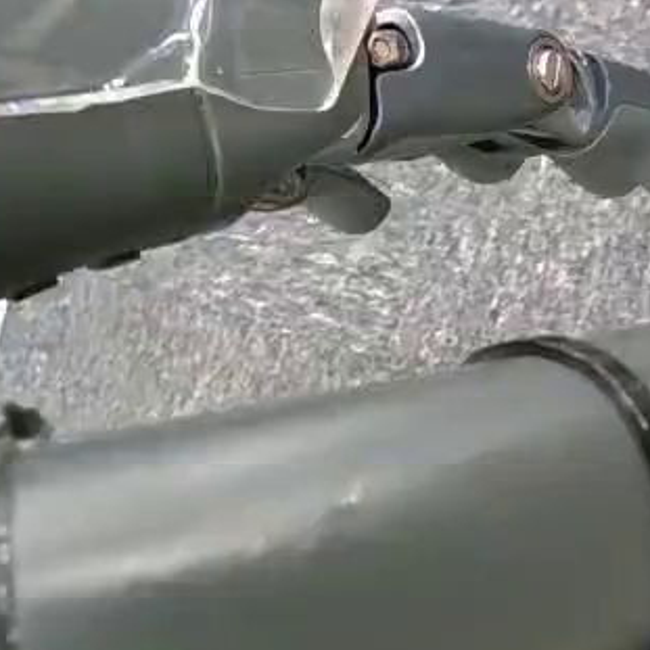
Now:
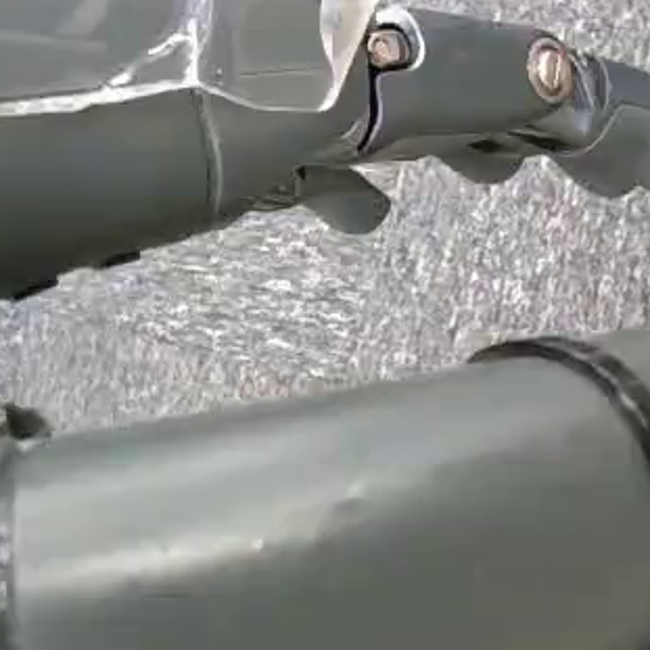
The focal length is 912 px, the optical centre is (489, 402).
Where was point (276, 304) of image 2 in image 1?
[319, 277]
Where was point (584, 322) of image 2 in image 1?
[627, 310]
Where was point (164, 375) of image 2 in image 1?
[206, 343]
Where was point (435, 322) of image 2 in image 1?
[477, 303]
